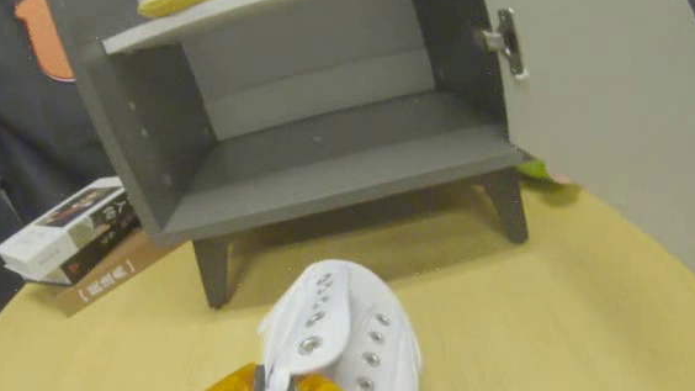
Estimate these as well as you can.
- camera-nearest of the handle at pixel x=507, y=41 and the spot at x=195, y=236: handle at pixel x=507, y=41
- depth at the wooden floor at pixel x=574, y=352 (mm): 265
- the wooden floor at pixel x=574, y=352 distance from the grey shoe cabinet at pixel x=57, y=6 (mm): 560
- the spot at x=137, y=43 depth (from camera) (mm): 319
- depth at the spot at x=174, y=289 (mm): 476
